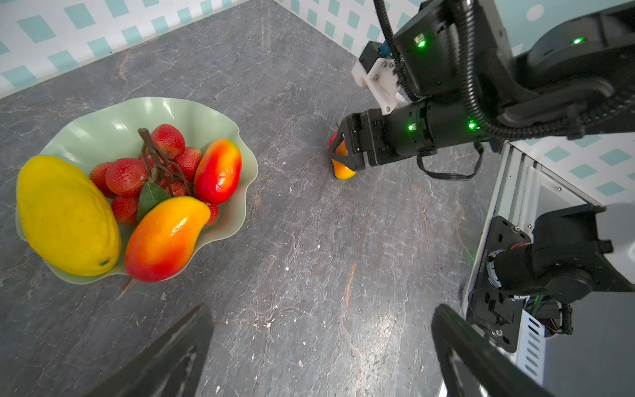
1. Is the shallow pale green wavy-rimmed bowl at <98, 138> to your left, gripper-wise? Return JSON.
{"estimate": true}
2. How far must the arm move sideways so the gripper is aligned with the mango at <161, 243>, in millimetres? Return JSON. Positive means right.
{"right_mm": -140}
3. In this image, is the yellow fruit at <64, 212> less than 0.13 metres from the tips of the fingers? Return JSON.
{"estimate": false}
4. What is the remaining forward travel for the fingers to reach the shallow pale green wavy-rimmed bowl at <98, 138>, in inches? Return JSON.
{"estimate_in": 8}
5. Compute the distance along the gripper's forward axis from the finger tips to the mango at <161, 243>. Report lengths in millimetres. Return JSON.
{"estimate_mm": 94}
